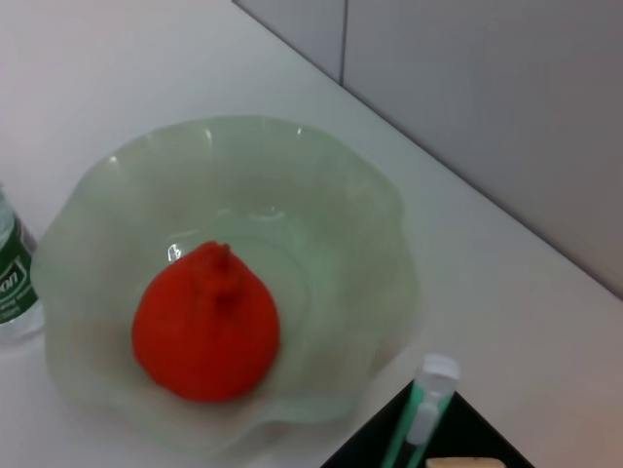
By true physical size, the smaller of the fruit plate near <321, 161> and the orange near <206, 325> is the orange.
The side of the image the fruit plate near <321, 161> must move toward to reach the orange near <206, 325> is the left.
The answer for where the fruit plate near <321, 161> is vertically in the image relative to the orange near <206, 325> is up.
